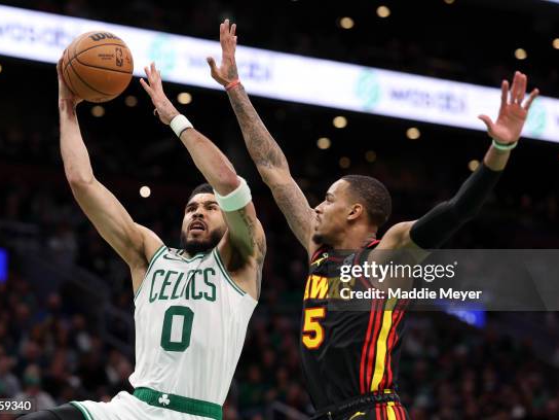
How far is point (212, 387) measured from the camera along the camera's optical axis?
221 inches

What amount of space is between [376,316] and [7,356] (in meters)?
8.35

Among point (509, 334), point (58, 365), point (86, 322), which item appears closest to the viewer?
point (58, 365)

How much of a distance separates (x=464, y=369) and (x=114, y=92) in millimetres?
13164

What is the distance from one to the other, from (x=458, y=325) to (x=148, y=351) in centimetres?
1579

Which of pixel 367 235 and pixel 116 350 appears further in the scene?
pixel 116 350

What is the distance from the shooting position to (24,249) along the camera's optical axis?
16.5 metres

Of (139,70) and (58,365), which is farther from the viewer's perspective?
(139,70)

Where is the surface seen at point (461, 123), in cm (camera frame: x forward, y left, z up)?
(1864, -345, 164)

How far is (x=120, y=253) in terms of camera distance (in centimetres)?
614

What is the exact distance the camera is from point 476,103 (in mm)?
18798

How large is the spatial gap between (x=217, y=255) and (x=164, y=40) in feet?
37.1

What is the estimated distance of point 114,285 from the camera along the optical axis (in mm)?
16868

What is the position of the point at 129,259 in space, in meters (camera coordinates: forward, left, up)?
(6.11, 0.93, -0.31)

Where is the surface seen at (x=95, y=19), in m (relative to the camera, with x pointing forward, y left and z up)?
(16.38, 3.08, 3.18)

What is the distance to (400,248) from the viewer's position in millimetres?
4923

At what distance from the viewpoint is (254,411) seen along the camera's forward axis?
46.2 ft

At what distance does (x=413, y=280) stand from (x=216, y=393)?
1348 millimetres

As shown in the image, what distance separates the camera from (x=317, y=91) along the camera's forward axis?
17.9 m

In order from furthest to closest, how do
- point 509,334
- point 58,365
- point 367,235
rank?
point 509,334
point 58,365
point 367,235

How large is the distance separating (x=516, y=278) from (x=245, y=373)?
4.71 metres

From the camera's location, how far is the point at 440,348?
1896 cm

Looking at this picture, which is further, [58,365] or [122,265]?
[122,265]
